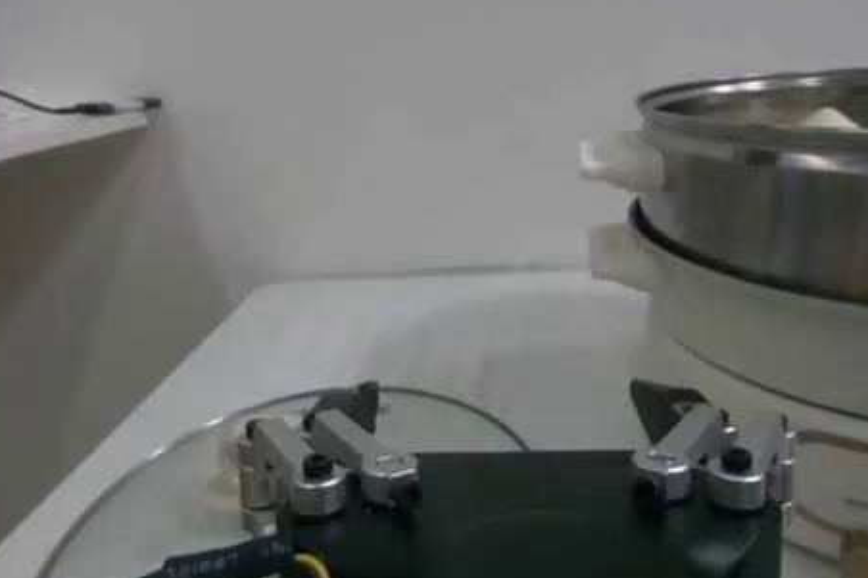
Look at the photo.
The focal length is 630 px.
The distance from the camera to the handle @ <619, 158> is 35 cm.
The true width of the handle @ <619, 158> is 5 cm.
